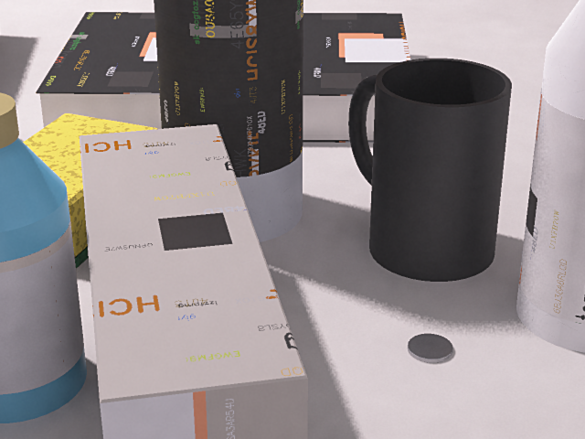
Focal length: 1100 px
Prompt: Tell me how far into the scene the box at (184,294) sits, measured from the camera. Report lengths in inches.
Response: 15.9 in

Prompt: Compare point (49,275) with point (186,98): which one is closer to the camera?
Response: Point (49,275)

Prompt: is the camera less than 11 in away from the mug at (433,165)
Yes or no?
Response: No

